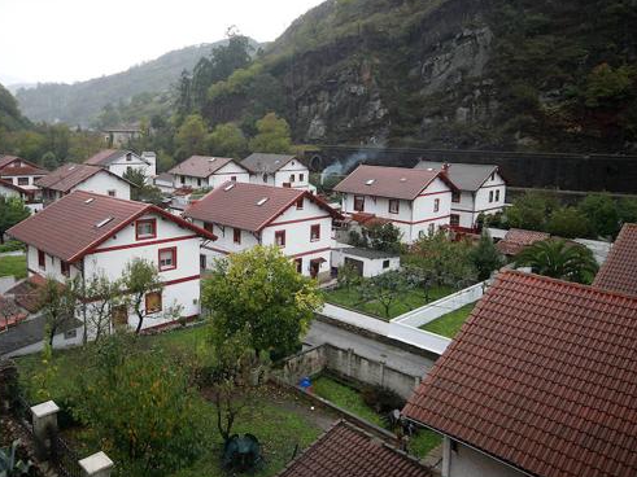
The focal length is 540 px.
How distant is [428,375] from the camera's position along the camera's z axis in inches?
398

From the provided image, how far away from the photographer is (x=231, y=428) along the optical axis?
1617 cm

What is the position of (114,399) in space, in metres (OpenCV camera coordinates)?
(-3.81, 3.02, 9.86)

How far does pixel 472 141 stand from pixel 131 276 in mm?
59780

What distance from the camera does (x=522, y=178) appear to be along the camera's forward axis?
62.1m

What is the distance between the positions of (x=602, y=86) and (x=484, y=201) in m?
28.4

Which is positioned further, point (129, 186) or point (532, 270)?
point (129, 186)

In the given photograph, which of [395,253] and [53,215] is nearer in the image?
[53,215]

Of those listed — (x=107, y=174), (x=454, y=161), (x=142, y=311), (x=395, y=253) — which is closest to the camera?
(x=142, y=311)

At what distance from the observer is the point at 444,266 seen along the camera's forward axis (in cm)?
3157

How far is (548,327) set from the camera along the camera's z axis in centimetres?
1015

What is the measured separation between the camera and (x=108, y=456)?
9.77 m

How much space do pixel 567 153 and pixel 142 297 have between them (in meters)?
53.3

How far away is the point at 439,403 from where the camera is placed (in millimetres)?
9627

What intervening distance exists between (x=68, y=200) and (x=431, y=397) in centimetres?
2201

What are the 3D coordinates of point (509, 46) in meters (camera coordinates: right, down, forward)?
(25.85, -26.22, 75.45)

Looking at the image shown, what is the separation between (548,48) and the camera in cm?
7295

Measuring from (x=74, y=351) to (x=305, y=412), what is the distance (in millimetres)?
8813

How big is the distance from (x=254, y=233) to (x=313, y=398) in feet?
40.9

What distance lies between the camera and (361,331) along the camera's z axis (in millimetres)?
24755

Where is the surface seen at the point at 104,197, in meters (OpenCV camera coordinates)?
(-10.05, -1.92, 24.75)

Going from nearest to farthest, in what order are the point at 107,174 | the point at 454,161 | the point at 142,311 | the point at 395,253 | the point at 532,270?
the point at 142,311 < the point at 532,270 < the point at 395,253 < the point at 107,174 < the point at 454,161

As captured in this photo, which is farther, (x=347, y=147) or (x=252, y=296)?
(x=347, y=147)
